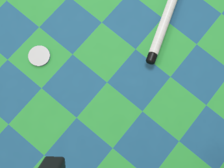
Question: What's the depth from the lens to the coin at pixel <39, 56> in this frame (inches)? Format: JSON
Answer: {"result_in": 8.2}

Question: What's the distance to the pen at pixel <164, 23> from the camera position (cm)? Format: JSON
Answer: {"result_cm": 20.3}

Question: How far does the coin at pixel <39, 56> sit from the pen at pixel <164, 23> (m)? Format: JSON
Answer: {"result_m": 0.118}

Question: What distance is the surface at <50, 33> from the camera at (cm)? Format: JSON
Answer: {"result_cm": 21.4}

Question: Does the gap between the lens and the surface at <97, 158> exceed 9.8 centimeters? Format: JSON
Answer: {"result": true}

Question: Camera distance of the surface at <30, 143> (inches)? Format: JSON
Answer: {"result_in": 7.6}

